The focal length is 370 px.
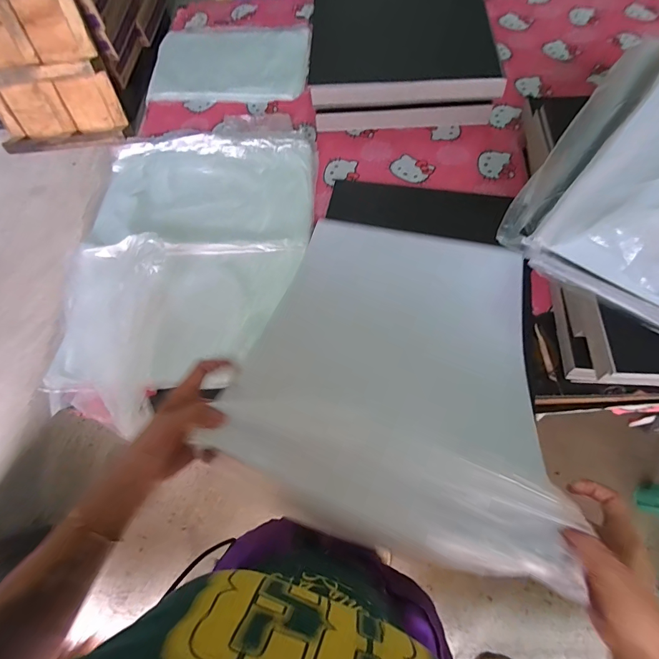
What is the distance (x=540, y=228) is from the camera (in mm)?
514

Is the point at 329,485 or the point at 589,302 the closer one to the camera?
the point at 589,302

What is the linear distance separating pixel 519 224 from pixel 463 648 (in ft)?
4.415

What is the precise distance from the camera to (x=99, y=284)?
0.705m

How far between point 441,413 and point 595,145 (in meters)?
0.473

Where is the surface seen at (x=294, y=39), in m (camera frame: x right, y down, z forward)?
(-0.097, -0.799, 1.029)

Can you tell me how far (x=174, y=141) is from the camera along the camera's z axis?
871mm

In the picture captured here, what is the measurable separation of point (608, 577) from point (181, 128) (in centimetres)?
110.3

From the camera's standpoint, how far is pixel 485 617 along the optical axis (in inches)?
49.46

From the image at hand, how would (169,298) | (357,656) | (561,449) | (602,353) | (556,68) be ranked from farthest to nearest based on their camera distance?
(561,449), (556,68), (169,298), (602,353), (357,656)

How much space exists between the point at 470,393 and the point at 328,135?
0.655 meters

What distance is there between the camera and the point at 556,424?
1.630 metres

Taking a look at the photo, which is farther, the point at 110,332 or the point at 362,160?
the point at 362,160

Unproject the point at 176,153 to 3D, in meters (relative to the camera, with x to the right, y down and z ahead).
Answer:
(-0.350, -0.403, 0.856)

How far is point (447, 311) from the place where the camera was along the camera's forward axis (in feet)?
2.111

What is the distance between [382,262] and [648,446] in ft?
4.572

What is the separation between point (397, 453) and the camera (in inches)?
24.65

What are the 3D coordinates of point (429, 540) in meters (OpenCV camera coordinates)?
(0.098, 0.207, 0.367)

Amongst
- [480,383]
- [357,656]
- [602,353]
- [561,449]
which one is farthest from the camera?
[561,449]

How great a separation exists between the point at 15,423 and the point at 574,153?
2.093 metres

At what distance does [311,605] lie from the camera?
0.270 meters

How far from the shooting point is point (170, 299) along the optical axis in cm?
67.0

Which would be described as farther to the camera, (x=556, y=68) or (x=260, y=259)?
(x=556, y=68)
